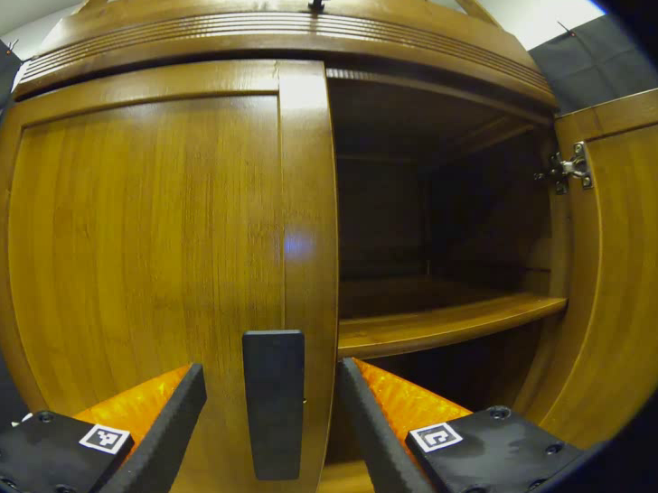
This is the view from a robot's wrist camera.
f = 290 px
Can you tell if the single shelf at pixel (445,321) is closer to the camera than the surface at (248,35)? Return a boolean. false
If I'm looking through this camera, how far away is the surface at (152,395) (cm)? Somewhere near 9.6 cm.
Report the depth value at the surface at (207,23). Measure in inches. Roughly 5.6 in from the viewpoint.
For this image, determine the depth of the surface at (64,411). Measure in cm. About 13.4 cm from the camera.
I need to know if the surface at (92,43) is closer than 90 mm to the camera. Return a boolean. false
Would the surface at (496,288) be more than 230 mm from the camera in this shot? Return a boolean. true
